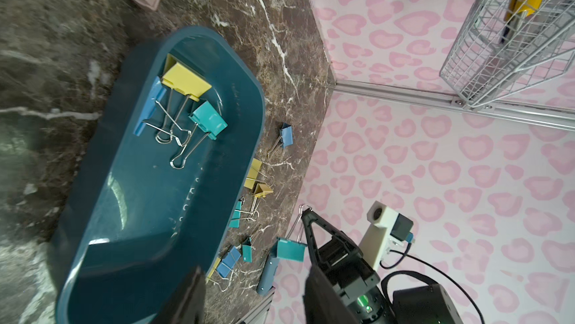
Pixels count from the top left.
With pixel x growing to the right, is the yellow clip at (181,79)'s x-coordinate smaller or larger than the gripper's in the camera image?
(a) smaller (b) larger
a
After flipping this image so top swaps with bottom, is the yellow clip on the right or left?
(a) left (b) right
a
